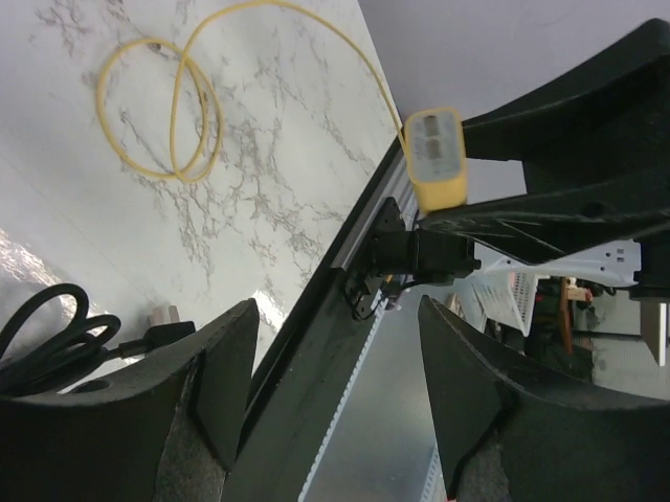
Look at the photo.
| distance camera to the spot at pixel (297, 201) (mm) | 472 |
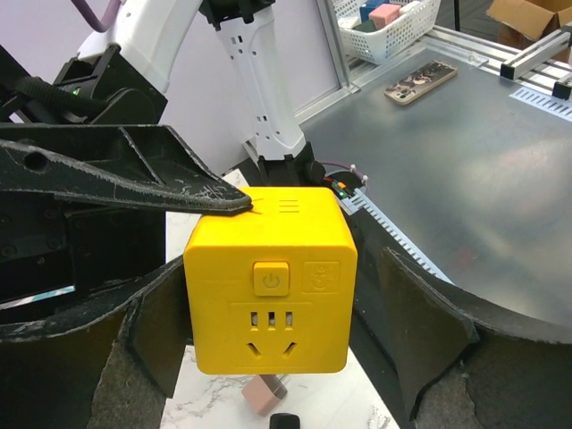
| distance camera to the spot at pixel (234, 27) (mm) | 416 |
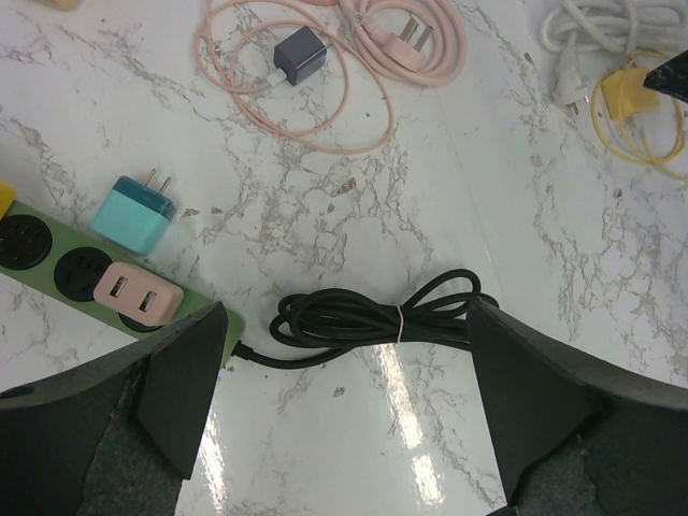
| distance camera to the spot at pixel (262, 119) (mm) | 349 |
